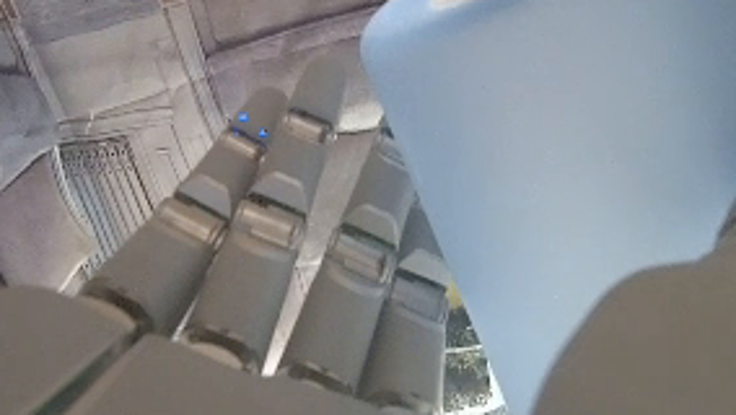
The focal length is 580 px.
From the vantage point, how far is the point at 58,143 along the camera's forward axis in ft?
2.215

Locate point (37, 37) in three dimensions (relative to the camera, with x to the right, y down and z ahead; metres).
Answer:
(-0.358, -0.168, 0.619)

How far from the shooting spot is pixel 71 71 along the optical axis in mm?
632

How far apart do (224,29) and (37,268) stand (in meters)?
0.371

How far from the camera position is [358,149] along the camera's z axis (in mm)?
675

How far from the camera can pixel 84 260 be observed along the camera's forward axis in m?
0.740

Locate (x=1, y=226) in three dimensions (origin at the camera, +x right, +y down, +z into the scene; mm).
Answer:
(-438, 22, 670)

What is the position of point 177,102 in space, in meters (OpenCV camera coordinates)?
(-0.213, -0.107, 0.640)

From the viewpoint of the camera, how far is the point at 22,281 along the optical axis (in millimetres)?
701

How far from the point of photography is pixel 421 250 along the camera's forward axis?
0.128 m

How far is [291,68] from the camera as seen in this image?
25.13 inches

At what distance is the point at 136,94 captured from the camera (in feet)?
2.089

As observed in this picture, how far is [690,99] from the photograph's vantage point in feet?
0.311
